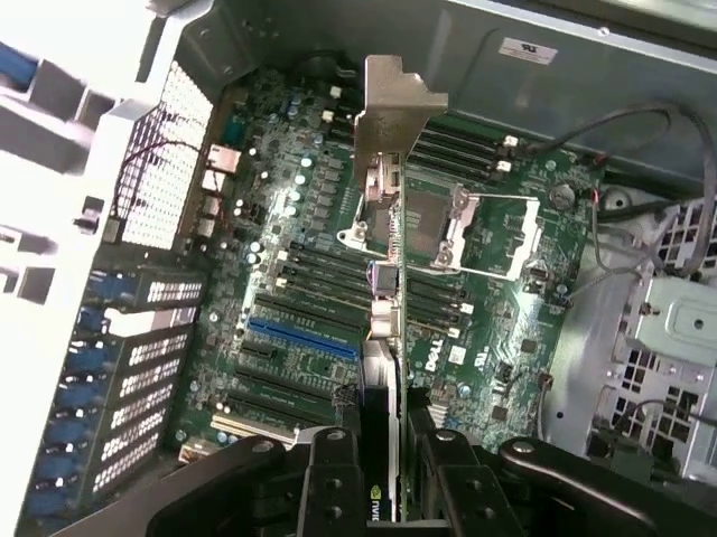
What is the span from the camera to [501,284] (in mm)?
353

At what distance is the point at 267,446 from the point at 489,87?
11.28 inches

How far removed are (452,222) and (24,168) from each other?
1.212ft

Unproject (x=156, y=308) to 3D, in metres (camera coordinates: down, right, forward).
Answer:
(0.022, -0.129, 0.281)

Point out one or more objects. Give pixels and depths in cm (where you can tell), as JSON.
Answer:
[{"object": "CPU socket", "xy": [448, 229], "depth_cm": 35.0}, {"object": "bracket", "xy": [389, 112]}, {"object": "motherboard", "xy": [504, 281]}, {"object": "gpu", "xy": [381, 324], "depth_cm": 15.2}]

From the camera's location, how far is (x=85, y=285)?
21.1 cm

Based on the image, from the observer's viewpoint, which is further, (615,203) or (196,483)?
(615,203)

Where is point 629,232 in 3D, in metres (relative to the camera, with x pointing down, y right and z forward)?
(-0.035, 0.228, 0.367)

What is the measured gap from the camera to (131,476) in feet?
1.02

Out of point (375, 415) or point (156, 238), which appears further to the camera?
point (156, 238)

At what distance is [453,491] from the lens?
0.269 ft

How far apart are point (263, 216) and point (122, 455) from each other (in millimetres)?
198

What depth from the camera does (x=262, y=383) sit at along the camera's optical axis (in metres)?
0.35

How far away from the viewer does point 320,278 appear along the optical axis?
13.94 inches

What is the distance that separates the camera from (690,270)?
0.28 m

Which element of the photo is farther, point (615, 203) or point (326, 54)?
point (615, 203)

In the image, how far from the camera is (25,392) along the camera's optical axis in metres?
0.21

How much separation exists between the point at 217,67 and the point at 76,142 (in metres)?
0.18
